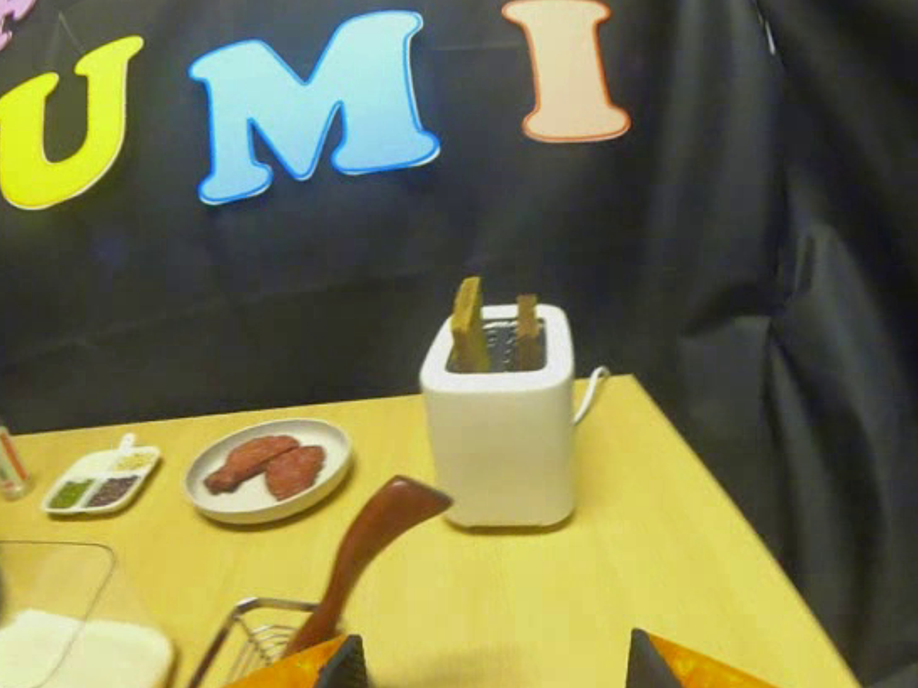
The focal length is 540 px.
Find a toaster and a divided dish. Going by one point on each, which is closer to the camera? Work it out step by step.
Toaster: pixel (502, 438), depth ≈ 43.0 cm
Divided dish: pixel (99, 484), depth ≈ 56.3 cm
Depths: 43.0 < 56.3
Closer to the camera: toaster
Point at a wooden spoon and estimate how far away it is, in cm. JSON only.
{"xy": [363, 547], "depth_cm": 25.0}
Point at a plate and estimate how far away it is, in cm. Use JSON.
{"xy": [271, 469], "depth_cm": 57.8}
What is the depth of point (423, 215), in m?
0.70
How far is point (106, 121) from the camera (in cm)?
53.9
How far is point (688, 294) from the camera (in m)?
0.80
